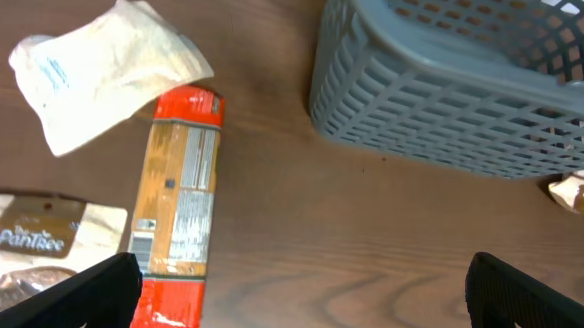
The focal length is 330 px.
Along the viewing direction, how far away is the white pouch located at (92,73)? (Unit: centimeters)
About 38.1 cm
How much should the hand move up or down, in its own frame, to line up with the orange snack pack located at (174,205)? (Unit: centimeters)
14.1 cm down
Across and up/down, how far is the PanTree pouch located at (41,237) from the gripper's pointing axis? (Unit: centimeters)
25.7 cm left, 14.6 cm down
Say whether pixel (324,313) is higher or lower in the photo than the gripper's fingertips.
Lower
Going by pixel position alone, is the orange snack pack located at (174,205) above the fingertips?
Yes
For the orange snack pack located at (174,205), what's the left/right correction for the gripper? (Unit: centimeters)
13.6 cm left
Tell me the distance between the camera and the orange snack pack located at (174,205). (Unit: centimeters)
About 37.1 cm
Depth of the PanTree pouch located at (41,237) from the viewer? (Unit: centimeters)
About 32.9 cm
